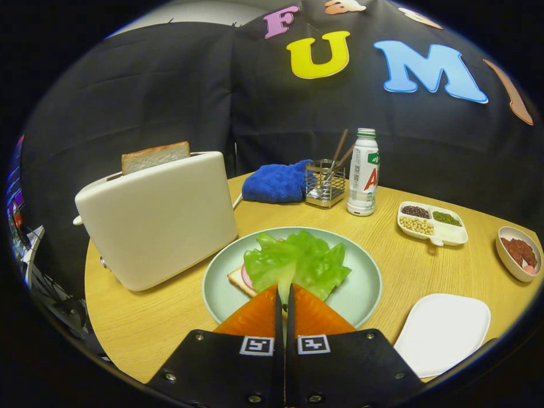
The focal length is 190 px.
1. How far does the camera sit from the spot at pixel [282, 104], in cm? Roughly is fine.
about 70 cm
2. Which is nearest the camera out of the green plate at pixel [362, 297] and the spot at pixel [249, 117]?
the green plate at pixel [362, 297]
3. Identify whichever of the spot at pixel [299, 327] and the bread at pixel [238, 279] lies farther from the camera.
the bread at pixel [238, 279]
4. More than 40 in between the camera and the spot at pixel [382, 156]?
no
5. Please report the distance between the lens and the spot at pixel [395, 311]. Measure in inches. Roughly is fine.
about 6 in
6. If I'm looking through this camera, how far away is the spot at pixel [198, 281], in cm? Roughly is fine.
about 22 cm
